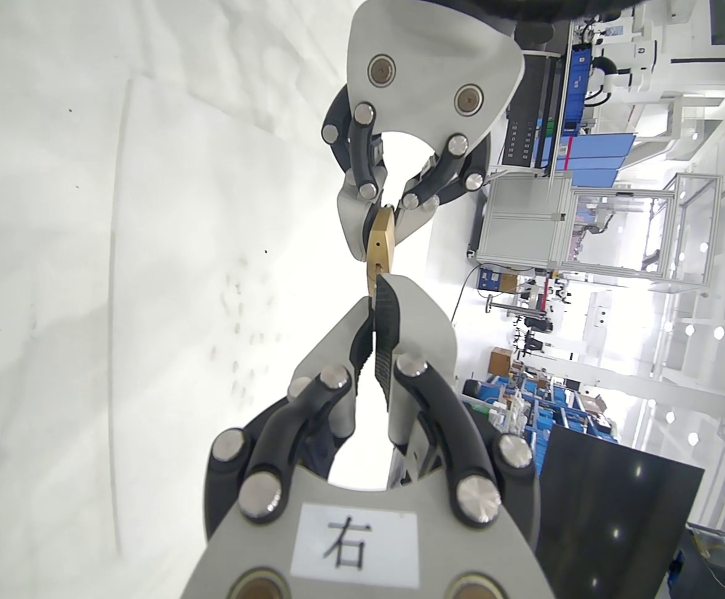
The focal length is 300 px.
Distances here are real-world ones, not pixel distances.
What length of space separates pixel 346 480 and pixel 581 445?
1972 mm

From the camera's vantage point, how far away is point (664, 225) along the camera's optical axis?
2.30 metres

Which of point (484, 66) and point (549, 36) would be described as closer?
point (484, 66)

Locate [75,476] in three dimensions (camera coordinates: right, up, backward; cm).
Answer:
(-16.4, -10.1, -14.9)

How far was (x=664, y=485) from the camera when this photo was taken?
4.908ft

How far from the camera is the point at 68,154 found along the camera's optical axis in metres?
0.13

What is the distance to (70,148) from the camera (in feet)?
0.42

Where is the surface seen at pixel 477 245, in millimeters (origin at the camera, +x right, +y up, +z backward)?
(1254, 581, -3149)

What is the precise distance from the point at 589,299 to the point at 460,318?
370.3 cm

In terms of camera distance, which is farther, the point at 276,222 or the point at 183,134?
the point at 276,222

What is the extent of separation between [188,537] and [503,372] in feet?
18.58

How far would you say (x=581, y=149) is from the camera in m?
4.97

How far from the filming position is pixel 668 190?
7.276 feet

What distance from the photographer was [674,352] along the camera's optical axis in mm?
4518

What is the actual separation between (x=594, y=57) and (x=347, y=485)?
171.04 inches

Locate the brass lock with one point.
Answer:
(381, 245)

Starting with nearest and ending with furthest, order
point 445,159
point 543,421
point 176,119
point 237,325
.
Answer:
point 445,159, point 176,119, point 237,325, point 543,421

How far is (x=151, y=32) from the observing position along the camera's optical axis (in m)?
0.14
